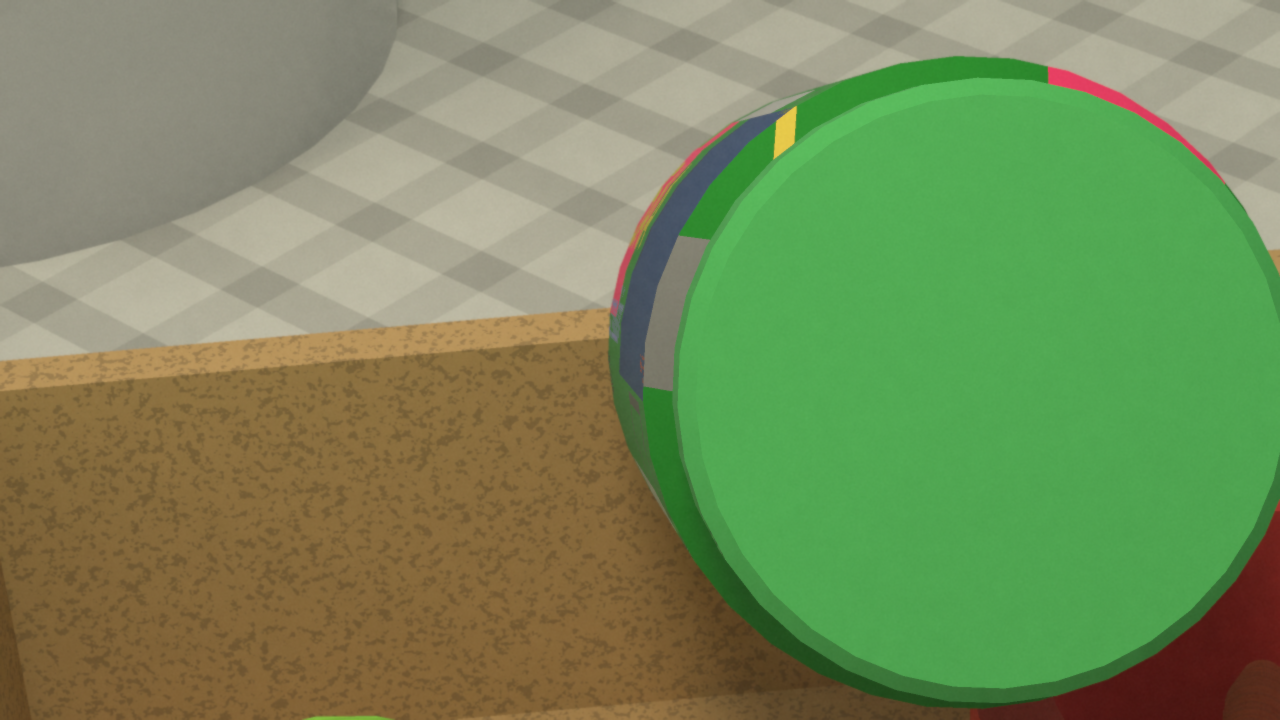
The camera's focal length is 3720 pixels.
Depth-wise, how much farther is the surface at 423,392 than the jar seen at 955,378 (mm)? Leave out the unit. 149
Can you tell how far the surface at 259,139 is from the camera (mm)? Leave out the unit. 769
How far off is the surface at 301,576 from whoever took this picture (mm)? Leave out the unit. 597
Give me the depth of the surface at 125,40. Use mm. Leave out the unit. 735
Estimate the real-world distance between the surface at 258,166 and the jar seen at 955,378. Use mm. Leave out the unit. 363
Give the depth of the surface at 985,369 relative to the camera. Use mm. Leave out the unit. 431
